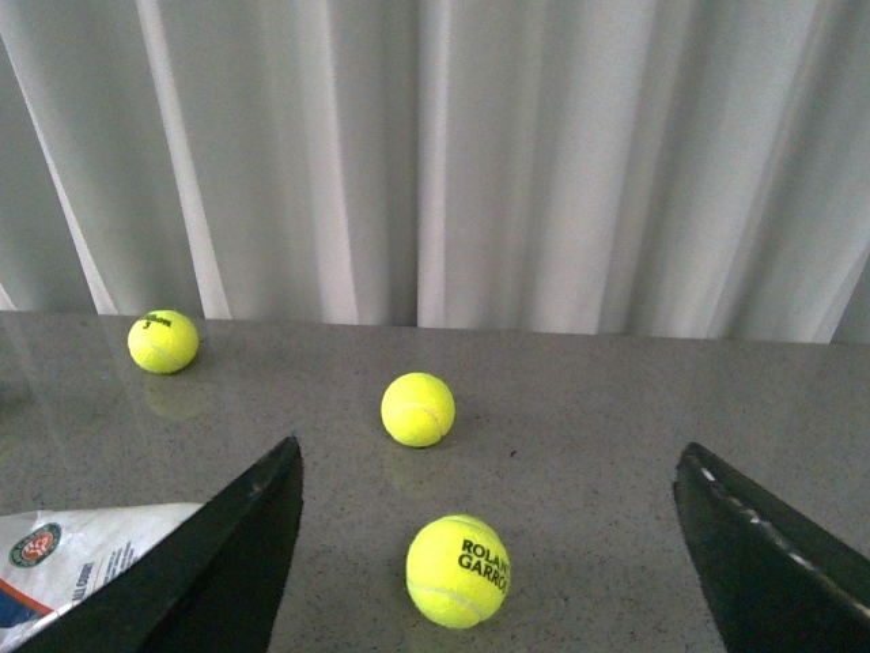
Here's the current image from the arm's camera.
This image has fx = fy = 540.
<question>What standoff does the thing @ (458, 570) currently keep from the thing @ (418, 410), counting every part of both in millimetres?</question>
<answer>124</answer>
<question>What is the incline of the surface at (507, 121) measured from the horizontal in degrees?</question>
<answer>87</answer>
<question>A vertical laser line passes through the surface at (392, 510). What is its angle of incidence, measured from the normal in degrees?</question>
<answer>0</answer>
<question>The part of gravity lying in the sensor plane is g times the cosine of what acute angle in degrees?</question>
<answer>28</answer>
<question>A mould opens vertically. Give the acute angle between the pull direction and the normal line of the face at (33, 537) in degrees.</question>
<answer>21</answer>
